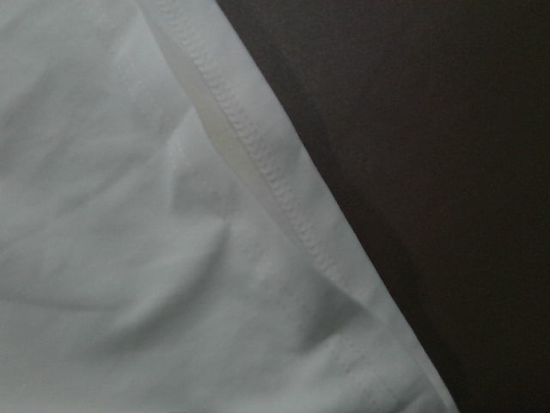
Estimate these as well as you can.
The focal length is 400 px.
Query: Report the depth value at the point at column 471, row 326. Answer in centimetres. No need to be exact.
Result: 14 centimeters
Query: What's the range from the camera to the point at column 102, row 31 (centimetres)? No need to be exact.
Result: 15 centimeters
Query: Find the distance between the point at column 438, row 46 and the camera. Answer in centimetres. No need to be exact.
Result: 15 centimeters
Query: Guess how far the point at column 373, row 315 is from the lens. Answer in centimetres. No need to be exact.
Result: 14 centimeters
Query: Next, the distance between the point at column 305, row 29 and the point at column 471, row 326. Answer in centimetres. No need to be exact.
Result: 12 centimeters
